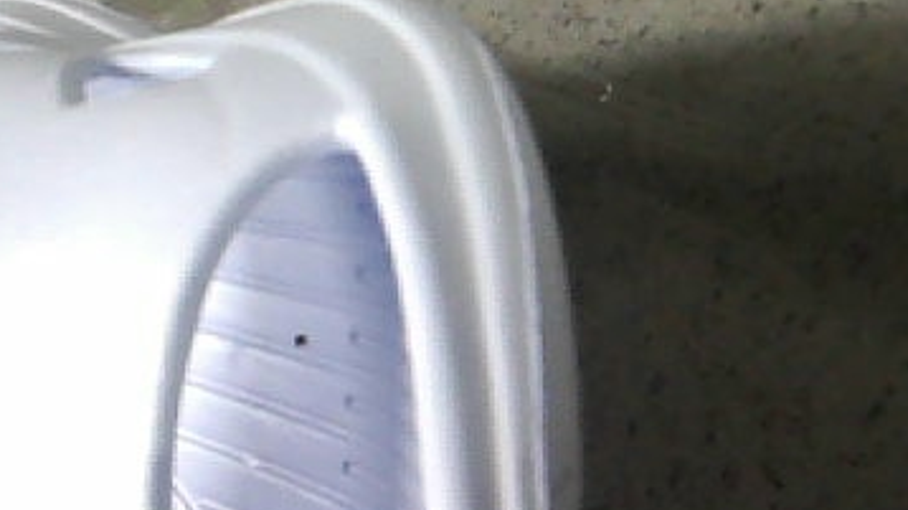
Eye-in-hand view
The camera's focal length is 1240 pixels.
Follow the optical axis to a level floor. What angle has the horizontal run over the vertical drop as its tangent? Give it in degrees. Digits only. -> 62
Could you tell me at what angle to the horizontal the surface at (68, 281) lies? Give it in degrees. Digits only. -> 20
